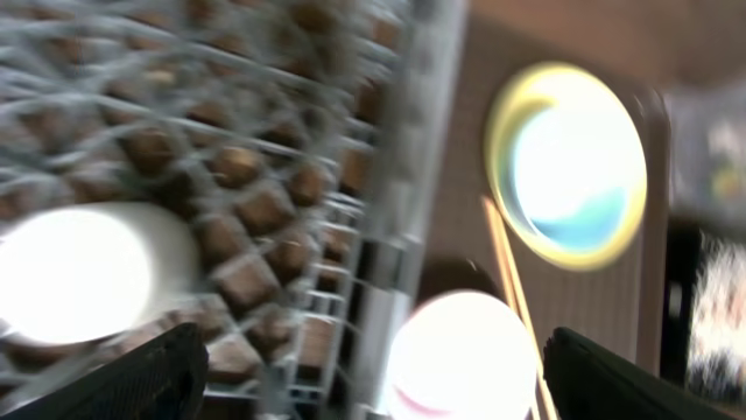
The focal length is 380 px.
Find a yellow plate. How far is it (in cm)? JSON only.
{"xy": [553, 86], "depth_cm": 36.5}
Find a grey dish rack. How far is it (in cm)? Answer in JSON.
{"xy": [216, 75], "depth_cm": 27.1}
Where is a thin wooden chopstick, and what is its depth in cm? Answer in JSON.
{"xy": [504, 252], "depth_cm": 34.1}
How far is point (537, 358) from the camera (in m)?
0.350
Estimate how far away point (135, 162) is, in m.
0.256
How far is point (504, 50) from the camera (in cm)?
36.3
